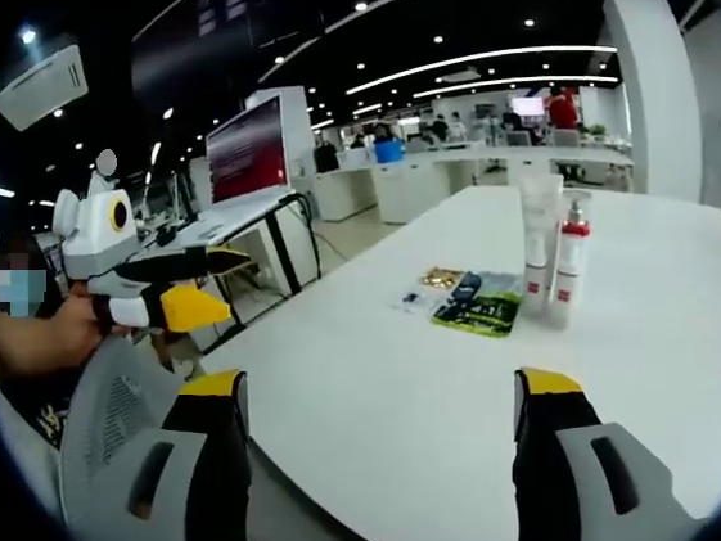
Estimate how far from the lens the spot at pixel x=498, y=103 is. (in meters) Roughly is fine. Digits only. 4.2
Estimate how far from the lens the spot at pixel x=298, y=235 is. (in meters) Roughly is fine. Digits only. 2.1
Estimate how far from the lens the spot at pixel x=495, y=154 is. (in meters) Roughly is fine. Digits only. 2.3
Estimate how far from the lens the spot at pixel x=276, y=456 is. (in meters) Roughly is fine. Digits only. 0.2
Estimate how far from the lens the spot at pixel x=330, y=400 is. (in meters) Roughly is fine. Digits only. 0.3
